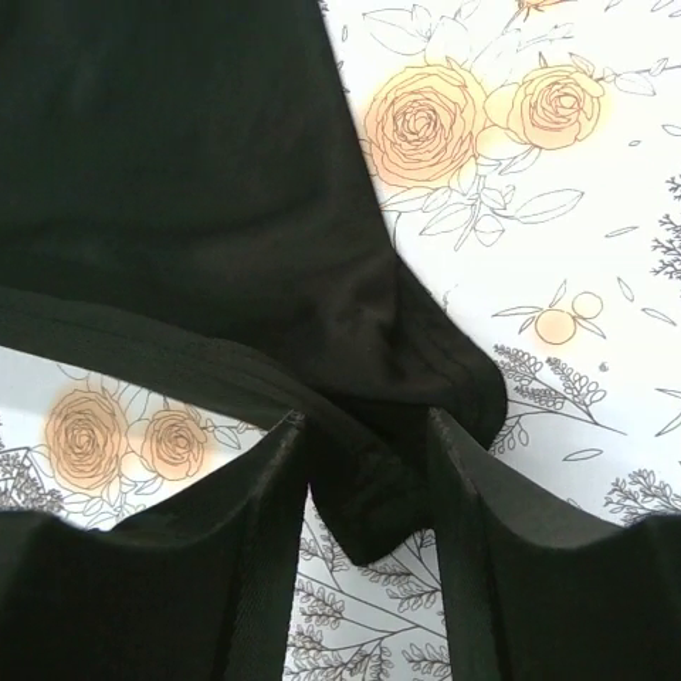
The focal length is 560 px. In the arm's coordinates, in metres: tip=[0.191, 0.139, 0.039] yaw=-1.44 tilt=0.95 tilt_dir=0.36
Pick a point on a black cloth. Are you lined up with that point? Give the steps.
Black cloth: pixel (144, 180)
Where the gripper would land if it went straight down: (388, 413)
Offset right in the picture ≈ -0.093 m
Offset up in the picture ≈ 0.081 m
Picture right, in the arm's axes = (cos(yaw), sin(yaw)) = (cos(-1.44), sin(-1.44)) = (0.130, -0.991)
Picture up, in the arm's axes = (-sin(yaw), cos(yaw)) = (0.991, 0.130)
Move = offset right × picture right + offset up × picture up = -0.093 × (0.130, -0.991) + 0.081 × (0.991, 0.130) = (0.068, 0.103) m
Goal = tip + move = (0.191, 0.139) + (0.068, 0.103) = (0.259, 0.242) m
Distance to move = √(0.068² + 0.103²) = 0.123 m
Lined up (within 0.02 m)? 0.123 ≥ 0.02, so no
